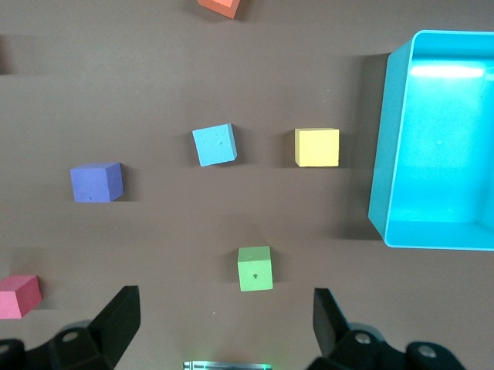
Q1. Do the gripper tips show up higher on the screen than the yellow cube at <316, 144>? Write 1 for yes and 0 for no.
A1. 0.

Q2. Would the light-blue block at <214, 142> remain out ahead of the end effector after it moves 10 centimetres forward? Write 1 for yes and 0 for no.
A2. 1

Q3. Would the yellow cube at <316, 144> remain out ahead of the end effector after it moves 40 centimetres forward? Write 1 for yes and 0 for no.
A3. 0

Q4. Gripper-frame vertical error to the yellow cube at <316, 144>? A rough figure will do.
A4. It's 9 centimetres up.

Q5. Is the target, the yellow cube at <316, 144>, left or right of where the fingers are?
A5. The answer is right.

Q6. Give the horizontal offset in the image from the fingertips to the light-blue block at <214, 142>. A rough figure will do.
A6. Approximately 4 centimetres to the left.

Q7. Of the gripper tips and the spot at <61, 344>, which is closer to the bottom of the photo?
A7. The spot at <61, 344> is nearer the bottom of the photo than the gripper tips.

